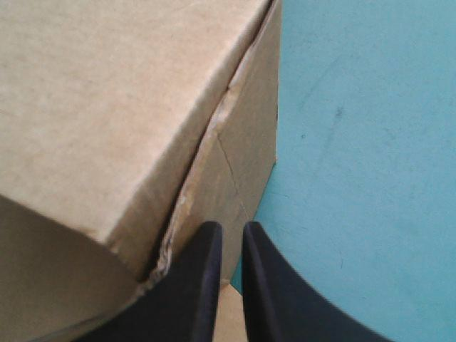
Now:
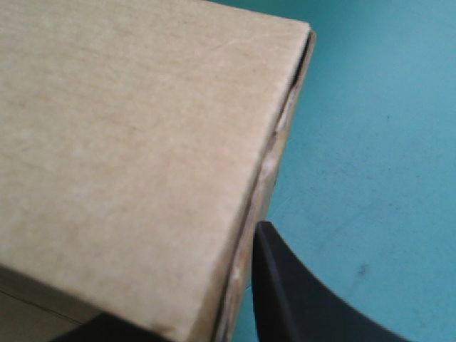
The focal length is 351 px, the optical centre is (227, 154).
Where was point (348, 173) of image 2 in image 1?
[312, 41]
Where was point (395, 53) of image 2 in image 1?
out of view
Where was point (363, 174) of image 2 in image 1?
[324, 38]
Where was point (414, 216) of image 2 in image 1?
[372, 60]
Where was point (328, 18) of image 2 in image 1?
out of view
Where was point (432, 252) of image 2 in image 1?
[391, 83]
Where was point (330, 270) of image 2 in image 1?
[313, 120]
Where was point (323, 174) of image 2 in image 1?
[291, 48]
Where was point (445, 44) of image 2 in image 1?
out of view
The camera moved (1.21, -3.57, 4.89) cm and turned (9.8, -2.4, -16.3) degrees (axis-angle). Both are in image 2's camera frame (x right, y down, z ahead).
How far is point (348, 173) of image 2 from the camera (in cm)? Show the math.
Match in image 1: (312, 41)
Lens distortion: small
With the camera's turn undone = (312, 41) rotated by (-9.8, 2.4, 16.3) degrees = (344, 132)
Parallax in y = 132 - 173 = -41 px
Pixels from centre = 132 - 154 = -22 px
Depth = (focal length × move down - pixels from centre × move ahead) / parallax = (351 × (-3.57) - (-22) × 4.89) / (-41) = (-1253.07 - (-107.58)) / (-41) = -1145.49 / (-41) = 27.9 cm
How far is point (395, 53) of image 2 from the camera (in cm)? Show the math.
Match in image 1: out of view, so can't triangulate
Estimated depth ≈ 35.5 cm
